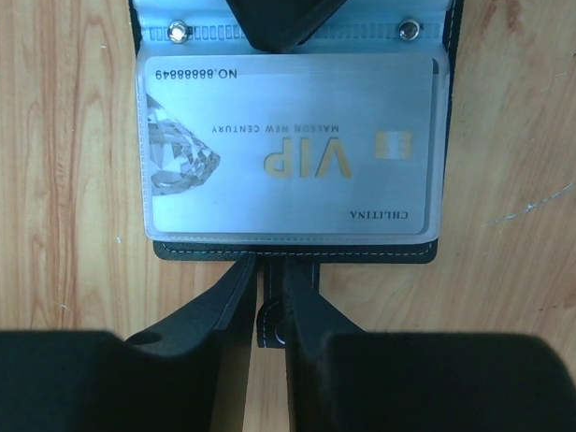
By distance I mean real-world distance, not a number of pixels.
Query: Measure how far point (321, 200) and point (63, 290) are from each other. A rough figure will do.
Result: about 11 centimetres
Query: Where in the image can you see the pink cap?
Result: not in frame
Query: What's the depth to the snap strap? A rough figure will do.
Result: about 15 centimetres
